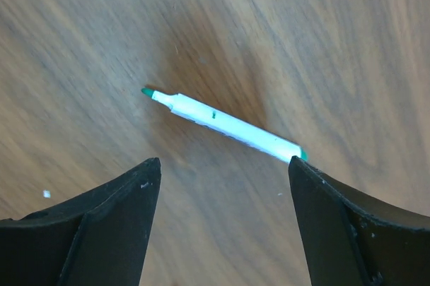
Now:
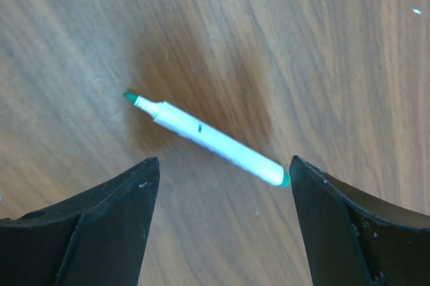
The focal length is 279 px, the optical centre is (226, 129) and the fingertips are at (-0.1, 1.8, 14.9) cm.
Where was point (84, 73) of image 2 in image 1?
[106, 75]
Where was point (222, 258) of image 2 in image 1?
[251, 240]
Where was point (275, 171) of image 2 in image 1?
[292, 151]
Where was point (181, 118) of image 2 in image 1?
[195, 108]
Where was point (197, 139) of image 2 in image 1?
[212, 126]
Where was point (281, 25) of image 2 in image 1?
[281, 7]
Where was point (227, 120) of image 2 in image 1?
[240, 105]
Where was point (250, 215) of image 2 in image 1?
[273, 196]
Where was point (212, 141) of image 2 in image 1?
[227, 127]
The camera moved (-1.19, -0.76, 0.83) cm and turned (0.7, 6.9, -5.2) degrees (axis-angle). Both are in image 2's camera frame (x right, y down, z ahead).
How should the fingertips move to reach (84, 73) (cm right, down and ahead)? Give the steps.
Same point in image 1: (106, 75)
Lens distortion: small
Without the rotation = (106, 75) rotated by (-0.7, -6.9, 5.2) degrees = (70, 62)
Parallax in x = 70 - 84 = -14 px
Pixels from centre = 70 - 226 = -156 px
Depth = (focal length · move right - pixels from centre · move ahead) / parallax = (279 · (-1.19) - (-156) · 0.83) / (-14) = (-332.01 - (-129.48)) / (-14) = -202.53 / (-14) = 14.5 cm
Right of the camera = (x - centre x) · depth / focal length = (84 - 226) · 14.5 / 279 = -7.4 cm
Down from the camera = (y - centre y) · depth / focal length = (73 - 129) · 14.5 / 279 = -2.9 cm
From the fingertips = (right, down, depth) - fingertips = (-7.4, -2.9, 14.5) - (-0.1, 1.8, 14.9) = (-7.3, -4.7, -0.4) cm
If I closed now, would that point be between the fingertips? no
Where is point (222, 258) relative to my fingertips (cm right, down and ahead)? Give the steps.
Same point in image 1: (251, 240)
Lens distortion: small
Without the rotation = (251, 240) rotated by (-0.7, -6.9, 5.2) degrees = (207, 244)
Parallax in x = 207 - 222 = -15 px
Pixels from centre = 207 - 226 = -19 px
Depth = (focal length · move right - pixels from centre · move ahead) / parallax = (279 · (-1.19) - (-19) · 0.83) / (-15) = (-332.01 - (-15.77)) / (-15) = -316.24 / (-15) = 21.1 cm
Right of the camera = (x - centre x) · depth / focal length = (222 - 226) · 21.1 / 279 = -0.3 cm
Down from the camera = (y - centre y) · depth / focal length = (258 - 129) · 21.1 / 279 = 9.8 cm
From the fingertips = (right, down, depth) - fingertips = (-0.3, 9.8, 21.1) - (-0.1, 1.8, 14.9) = (-0.2, 8.0, 6.2) cm
If I closed now, would that point be between the fingertips? no
